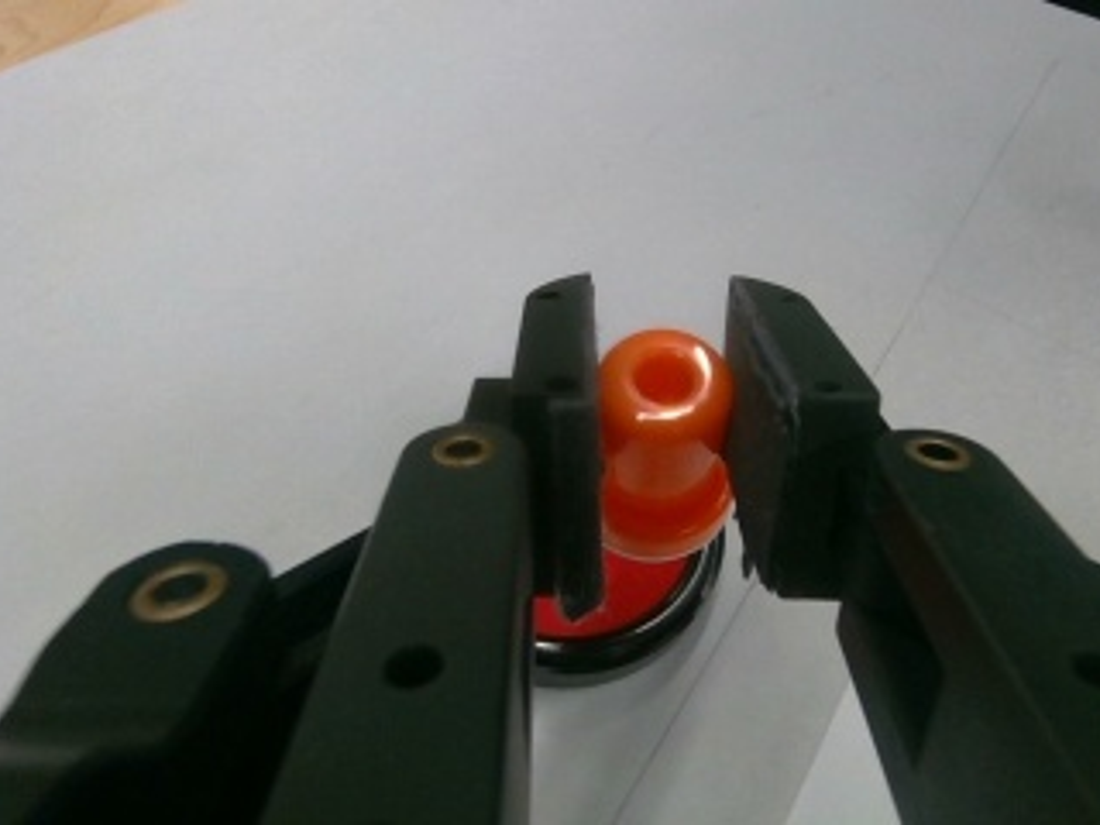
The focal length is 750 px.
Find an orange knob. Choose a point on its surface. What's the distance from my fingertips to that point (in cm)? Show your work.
Where the fingertips would meet: at (641, 380), depth ≈ 10.8 cm
Orange knob: at (665, 390), depth ≈ 10.5 cm
Forward = object depth - fingertip depth = 10.5 - 10.8 = -0.3 cm
Right of the fingertips ≈ 0.3 cm
Down from the fingertips ≈ 0.1 cm
Distance = sqrt(forward^2 + right^2 + down^2) = sqrt((-0.3)^2 + 0.3^2 + 0.1^2) = 0.4 cm
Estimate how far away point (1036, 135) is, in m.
0.30
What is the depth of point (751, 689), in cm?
15.5
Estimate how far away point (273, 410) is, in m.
0.18
